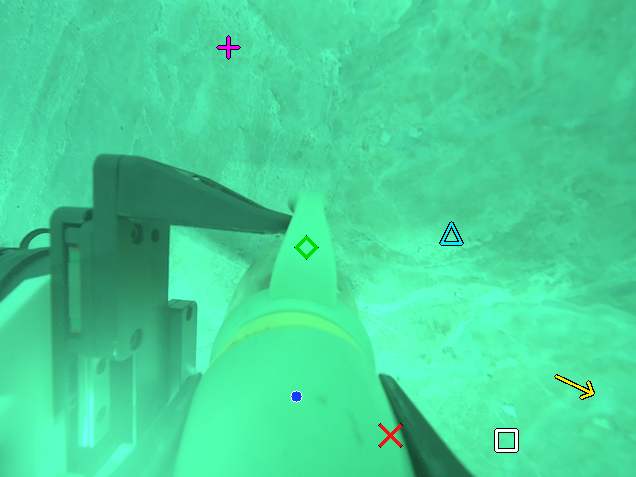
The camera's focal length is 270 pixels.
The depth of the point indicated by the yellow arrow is 16 cm.
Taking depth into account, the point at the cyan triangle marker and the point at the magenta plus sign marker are 18 cm apart.
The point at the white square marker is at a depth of 18 cm.
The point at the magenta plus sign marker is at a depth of 18 cm.
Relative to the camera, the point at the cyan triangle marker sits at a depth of 17 cm.
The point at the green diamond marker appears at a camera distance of 10 cm.
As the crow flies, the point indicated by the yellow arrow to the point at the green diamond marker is 19 cm.
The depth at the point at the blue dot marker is 6 cm.
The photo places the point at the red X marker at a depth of 6 cm.
